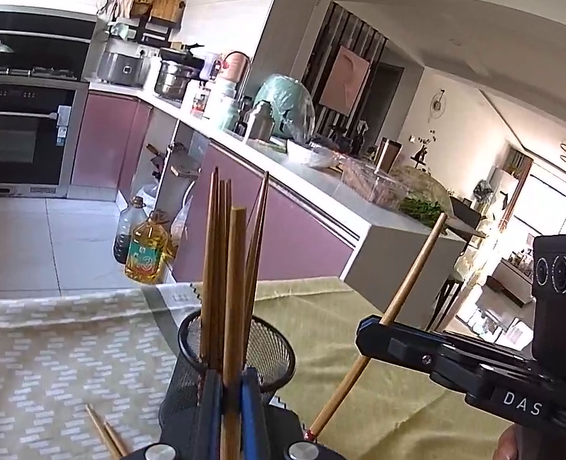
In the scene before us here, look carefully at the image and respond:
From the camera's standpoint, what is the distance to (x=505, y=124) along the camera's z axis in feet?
18.271

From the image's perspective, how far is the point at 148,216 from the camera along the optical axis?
5.584 ft

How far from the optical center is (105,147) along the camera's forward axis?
7.160 feet

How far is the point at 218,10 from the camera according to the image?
81.91 inches

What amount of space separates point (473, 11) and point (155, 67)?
2.301m

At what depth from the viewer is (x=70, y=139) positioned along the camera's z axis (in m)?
2.013

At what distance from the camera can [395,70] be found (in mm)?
4273

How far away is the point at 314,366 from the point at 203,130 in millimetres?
1226

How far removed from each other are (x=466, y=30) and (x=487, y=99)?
8.546ft

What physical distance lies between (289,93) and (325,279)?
1291 mm

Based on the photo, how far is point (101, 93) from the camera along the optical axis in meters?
1.989

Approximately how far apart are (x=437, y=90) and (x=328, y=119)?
1.899 metres

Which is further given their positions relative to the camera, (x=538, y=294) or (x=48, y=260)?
(x=48, y=260)

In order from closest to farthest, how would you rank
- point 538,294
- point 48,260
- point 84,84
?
point 538,294, point 48,260, point 84,84

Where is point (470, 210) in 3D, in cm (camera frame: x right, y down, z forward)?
(153.1, -20.5, 277.9)

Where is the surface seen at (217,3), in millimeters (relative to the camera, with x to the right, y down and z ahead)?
(-359, -1504, 2101)

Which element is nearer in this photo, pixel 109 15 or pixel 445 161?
pixel 109 15

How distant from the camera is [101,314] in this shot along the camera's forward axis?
34.3 centimetres

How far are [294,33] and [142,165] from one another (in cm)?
114.4

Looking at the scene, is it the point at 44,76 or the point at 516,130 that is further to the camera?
the point at 516,130

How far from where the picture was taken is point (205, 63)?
6.327 feet

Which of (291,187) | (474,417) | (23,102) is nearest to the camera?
(474,417)

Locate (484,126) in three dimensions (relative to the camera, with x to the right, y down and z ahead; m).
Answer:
(3.415, -1.823, 5.467)
